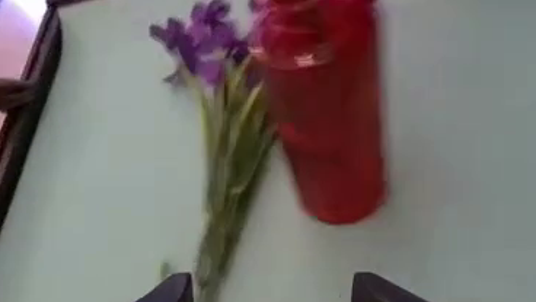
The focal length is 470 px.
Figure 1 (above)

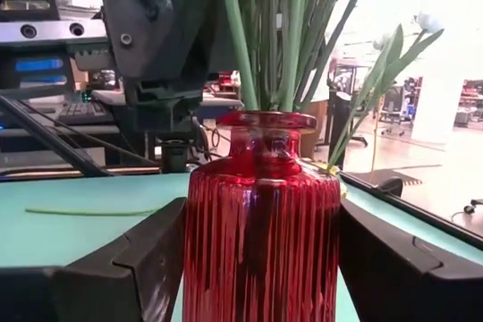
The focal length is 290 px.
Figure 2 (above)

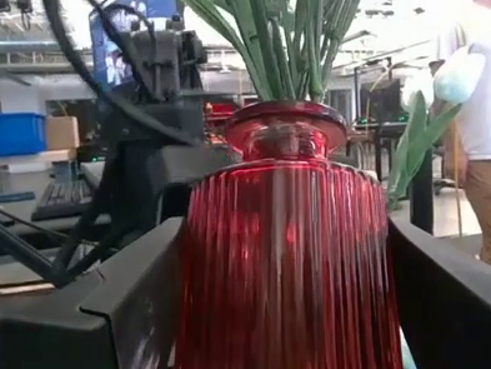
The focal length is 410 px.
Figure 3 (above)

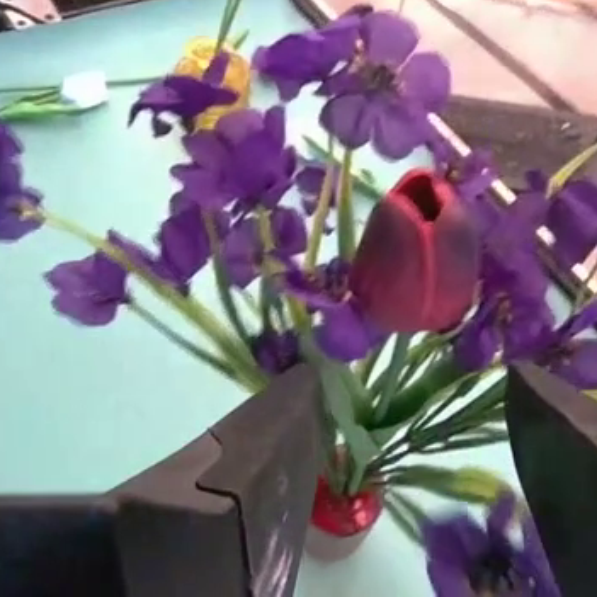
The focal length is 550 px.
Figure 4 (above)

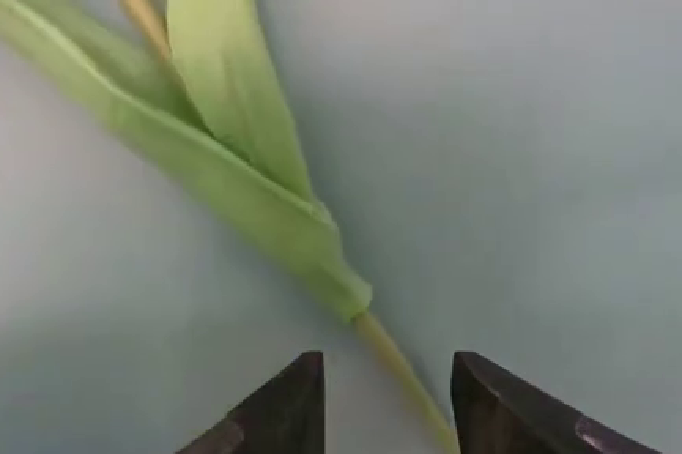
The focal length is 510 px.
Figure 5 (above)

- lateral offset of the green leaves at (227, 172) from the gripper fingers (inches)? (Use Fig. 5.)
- 1.2 inches to the left, approximately.
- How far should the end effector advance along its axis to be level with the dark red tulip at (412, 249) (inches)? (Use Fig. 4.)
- About 1.3 inches.
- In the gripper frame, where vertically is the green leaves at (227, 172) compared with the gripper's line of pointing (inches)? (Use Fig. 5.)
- You need 1.7 inches up.
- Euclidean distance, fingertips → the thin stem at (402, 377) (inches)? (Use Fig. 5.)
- The thin stem at (402, 377) is 0.2 inches away.
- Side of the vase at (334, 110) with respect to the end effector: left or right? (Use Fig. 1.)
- Right.
